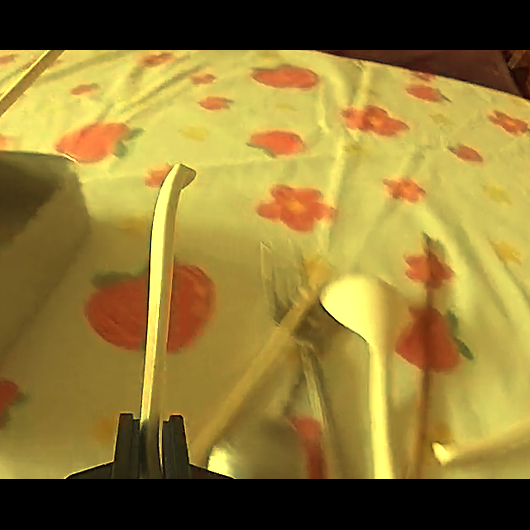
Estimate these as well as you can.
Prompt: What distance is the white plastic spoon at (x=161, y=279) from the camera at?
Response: It's 5.3 inches away.

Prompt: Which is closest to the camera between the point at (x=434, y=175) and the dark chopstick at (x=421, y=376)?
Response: The dark chopstick at (x=421, y=376) is in front.

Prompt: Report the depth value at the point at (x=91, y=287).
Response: Depth: 12.2 inches.

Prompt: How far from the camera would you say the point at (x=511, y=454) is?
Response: It's about 9.3 inches away.

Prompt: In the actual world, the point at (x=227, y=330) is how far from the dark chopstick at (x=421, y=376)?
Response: It comes to 4.5 inches.

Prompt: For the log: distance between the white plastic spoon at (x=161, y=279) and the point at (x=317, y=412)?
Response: I get 5.8 inches.

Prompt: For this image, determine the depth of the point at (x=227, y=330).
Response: 11.4 inches.

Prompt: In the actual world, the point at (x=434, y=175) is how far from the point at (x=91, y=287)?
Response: Somewhere around 11.7 inches.

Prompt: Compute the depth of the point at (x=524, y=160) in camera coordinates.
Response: Estimated at 18.3 inches.

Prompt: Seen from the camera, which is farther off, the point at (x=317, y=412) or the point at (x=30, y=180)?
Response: The point at (x=30, y=180) is deeper.

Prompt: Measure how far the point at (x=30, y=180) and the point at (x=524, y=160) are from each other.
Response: About 18.0 inches.

